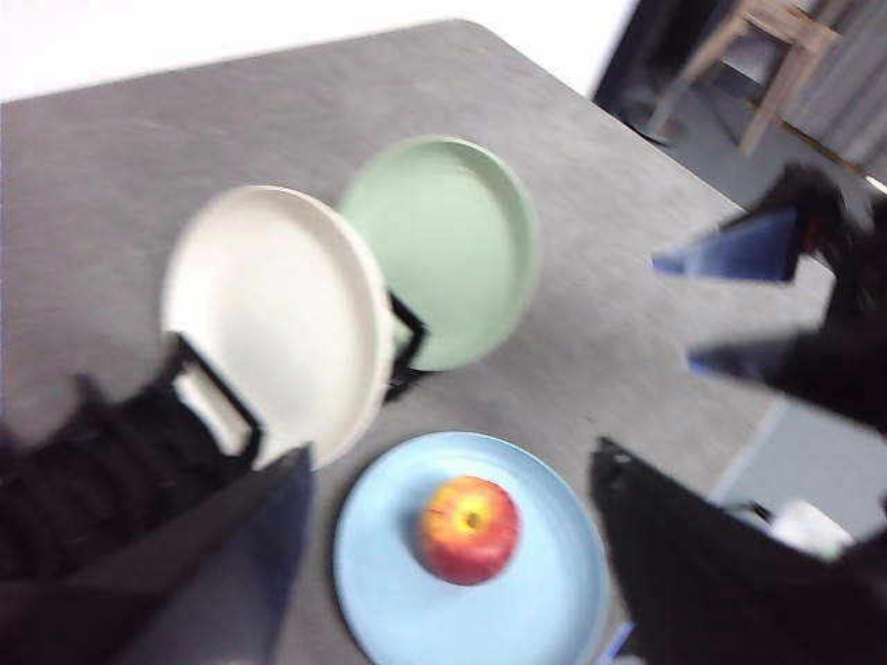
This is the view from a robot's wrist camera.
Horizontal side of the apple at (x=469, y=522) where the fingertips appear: left
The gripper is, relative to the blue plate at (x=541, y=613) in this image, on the left.
